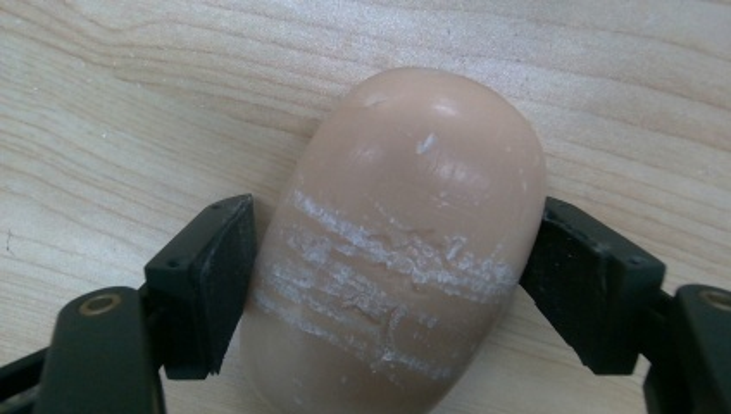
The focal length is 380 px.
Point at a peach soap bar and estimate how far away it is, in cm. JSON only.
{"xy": [399, 237], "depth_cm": 7.0}
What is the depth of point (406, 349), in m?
0.074
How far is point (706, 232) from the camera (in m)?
0.104
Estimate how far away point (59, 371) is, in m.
0.049
